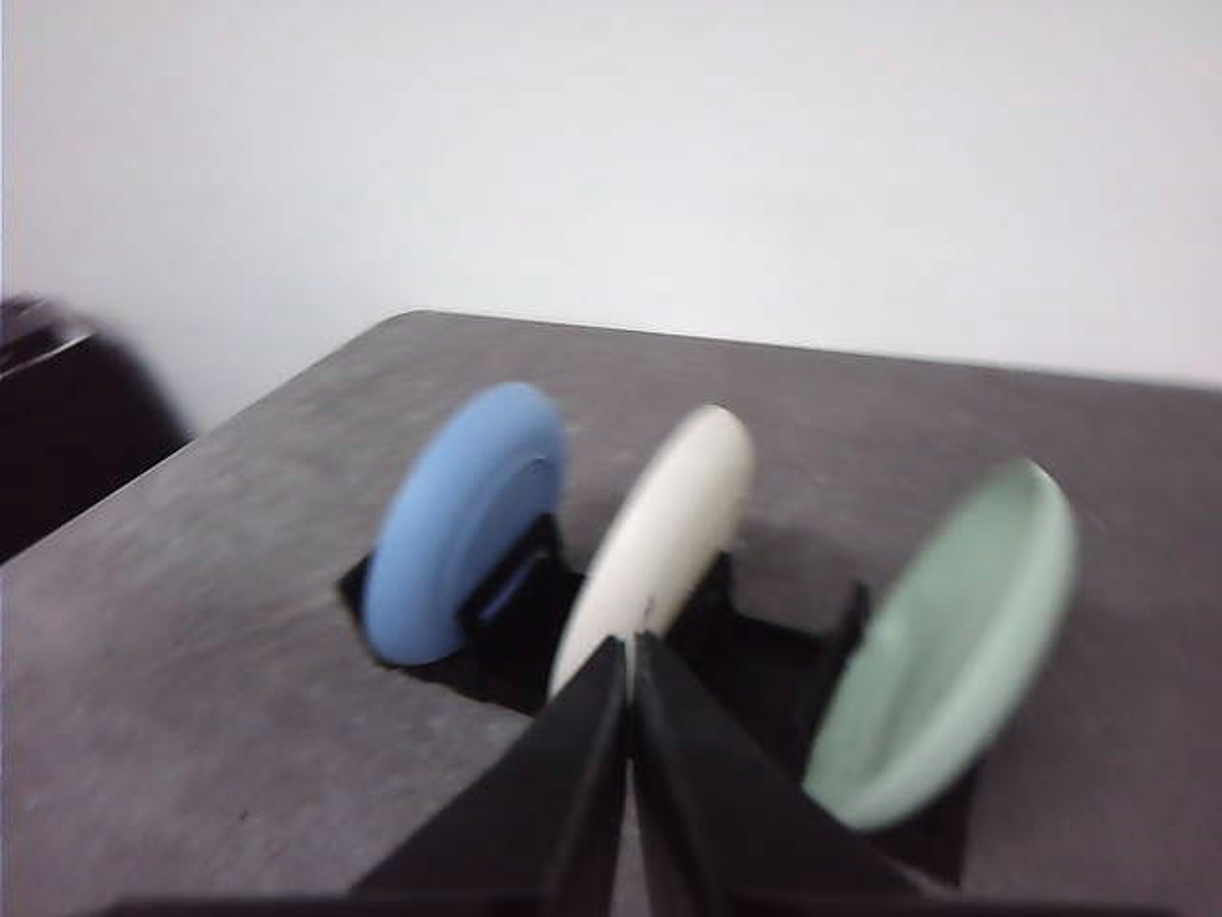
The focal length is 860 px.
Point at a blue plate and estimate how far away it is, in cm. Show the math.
Pixel: (485, 476)
Endpoints: (372, 649), (546, 397)
Size in the image = √((546 - 372)² + (649 - 397)²) = 306 px
Actual size ≈ 18.6 cm
Depth = focal length × actual size / size in the image = 860 × 18.6 / 306 = 52.3 cm
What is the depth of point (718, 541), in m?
0.485
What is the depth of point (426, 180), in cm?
101.0
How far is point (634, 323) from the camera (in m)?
0.975
